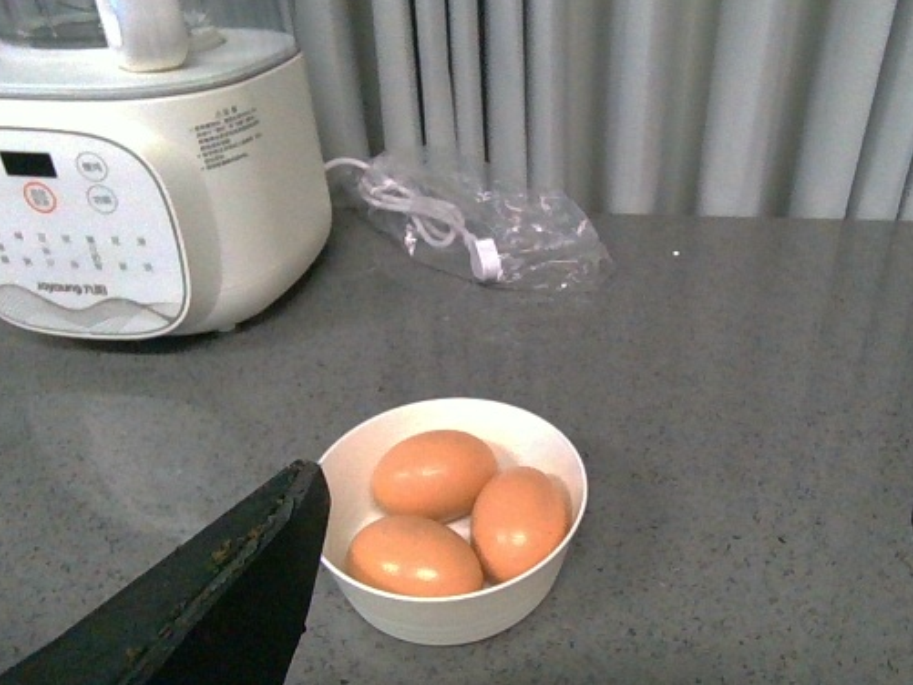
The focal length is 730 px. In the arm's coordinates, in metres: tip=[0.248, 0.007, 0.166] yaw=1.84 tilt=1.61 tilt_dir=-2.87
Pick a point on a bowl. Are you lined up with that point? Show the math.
Bowl: pixel (449, 614)
Spot straight below the gripper: below the image
Error right in the image ≈ -0.050 m
Error up in the image ≈ 0.106 m
Image right, in the arm's axes = (cos(yaw), sin(yaw)) = (cos(1.84), sin(1.84)) = (-0.266, 0.964)
Image up, in the arm's axes = (-sin(yaw), cos(yaw)) = (-0.964, -0.266)
Move = error right * image right + error up * image up = -0.050 * (-0.266, 0.964) + 0.106 * (-0.964, -0.266) = (-0.089, -0.076) m
New position = tip + move = (0.248, 0.007) + (-0.089, -0.076) = (0.159, -0.069) m
Distance to move = sqrt((-0.089)^2 + (-0.076)^2) = 0.117 m
Lined up (within 0.02 m)? 0.117 >= 0.02, so no
